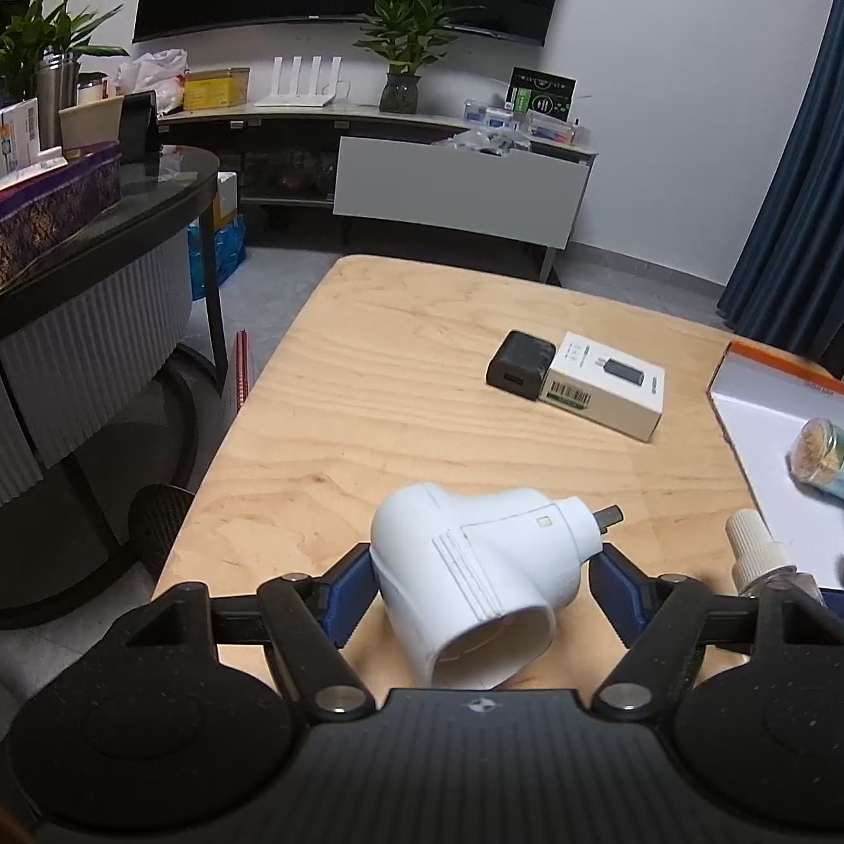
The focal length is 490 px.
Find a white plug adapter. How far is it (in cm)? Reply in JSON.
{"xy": [475, 559], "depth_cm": 11.4}
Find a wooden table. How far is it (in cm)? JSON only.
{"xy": [391, 403], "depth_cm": 27.0}
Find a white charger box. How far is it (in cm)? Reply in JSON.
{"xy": [608, 384], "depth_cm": 28.5}
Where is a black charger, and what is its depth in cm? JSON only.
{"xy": [521, 369], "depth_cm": 28.9}
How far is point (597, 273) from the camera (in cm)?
157.8
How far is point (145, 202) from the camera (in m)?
0.324
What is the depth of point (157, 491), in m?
0.472
